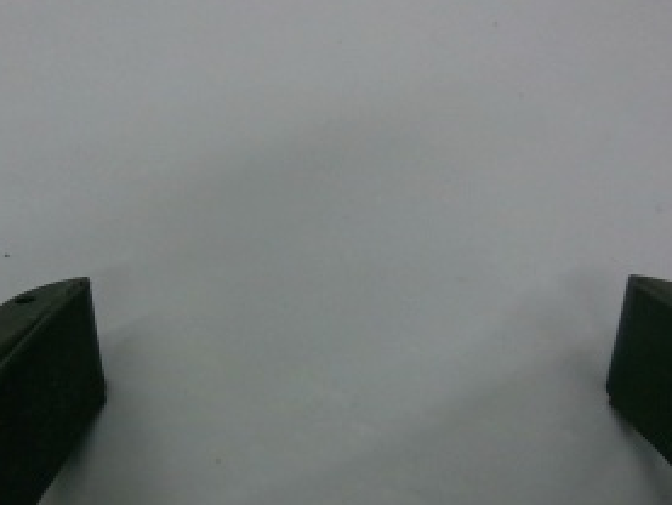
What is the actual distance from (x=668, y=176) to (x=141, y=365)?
0.126m

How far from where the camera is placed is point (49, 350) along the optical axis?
7.0 cm

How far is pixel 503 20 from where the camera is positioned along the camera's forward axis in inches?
5.94

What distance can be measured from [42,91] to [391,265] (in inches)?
3.84

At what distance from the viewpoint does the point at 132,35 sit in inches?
5.53

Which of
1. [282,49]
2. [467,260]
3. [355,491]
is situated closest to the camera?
[355,491]

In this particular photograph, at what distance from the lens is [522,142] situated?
0.130 metres

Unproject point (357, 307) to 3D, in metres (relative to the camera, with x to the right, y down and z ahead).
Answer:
(0.004, 0.011, 0.108)

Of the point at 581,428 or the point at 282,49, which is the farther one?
the point at 282,49

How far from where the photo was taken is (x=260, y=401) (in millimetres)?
99

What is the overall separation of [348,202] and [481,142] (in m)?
0.038

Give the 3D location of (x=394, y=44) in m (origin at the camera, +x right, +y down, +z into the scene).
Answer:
(0.016, -0.056, 0.144)

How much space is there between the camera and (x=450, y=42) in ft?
0.477

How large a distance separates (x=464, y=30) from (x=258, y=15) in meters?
0.057

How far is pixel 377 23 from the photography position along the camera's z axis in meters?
0.147

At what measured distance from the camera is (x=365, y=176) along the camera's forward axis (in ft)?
0.404

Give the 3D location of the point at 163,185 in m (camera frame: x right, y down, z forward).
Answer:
(-0.039, -0.015, 0.119)

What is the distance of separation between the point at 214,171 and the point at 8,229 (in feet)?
0.152

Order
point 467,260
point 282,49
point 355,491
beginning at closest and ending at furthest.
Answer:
point 355,491 → point 467,260 → point 282,49

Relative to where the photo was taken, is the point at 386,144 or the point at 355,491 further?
the point at 386,144

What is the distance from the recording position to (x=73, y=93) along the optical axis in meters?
0.130

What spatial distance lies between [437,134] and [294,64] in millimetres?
42

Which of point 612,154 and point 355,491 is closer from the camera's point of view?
point 355,491
